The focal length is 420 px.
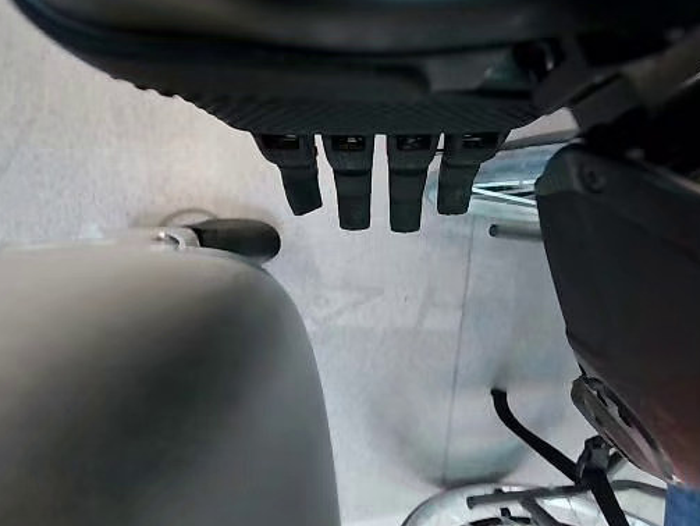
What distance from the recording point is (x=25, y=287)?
0.12m

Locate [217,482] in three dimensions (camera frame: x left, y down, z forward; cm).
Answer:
(4.0, 6.7, 13.1)

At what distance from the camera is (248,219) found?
1.873ft

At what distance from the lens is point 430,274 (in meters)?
0.65

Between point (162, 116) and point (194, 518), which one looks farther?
point (162, 116)

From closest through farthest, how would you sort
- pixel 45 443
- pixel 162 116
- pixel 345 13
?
pixel 345 13 → pixel 45 443 → pixel 162 116

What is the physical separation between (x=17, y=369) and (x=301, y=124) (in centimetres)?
10.8

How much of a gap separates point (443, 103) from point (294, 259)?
53.5 cm

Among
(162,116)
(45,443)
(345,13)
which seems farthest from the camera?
(162,116)

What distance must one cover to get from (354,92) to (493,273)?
65.3cm

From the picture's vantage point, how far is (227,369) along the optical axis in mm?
119

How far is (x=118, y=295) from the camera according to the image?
0.407 feet

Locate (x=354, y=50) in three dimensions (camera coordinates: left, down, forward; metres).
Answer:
(-0.001, -0.027, 0.054)

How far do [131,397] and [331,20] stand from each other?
12.0 cm

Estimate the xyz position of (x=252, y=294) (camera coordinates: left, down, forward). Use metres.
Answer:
(0.035, 0.011, 0.158)

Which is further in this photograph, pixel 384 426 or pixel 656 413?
pixel 384 426

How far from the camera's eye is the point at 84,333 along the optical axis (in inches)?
4.27

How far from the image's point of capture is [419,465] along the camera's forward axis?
0.70 metres

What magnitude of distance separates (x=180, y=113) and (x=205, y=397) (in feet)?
1.63

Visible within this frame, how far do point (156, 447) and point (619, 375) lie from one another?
4.70 inches

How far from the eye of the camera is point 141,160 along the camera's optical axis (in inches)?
21.76

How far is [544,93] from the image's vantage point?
0.195ft

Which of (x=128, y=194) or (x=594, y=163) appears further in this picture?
(x=128, y=194)
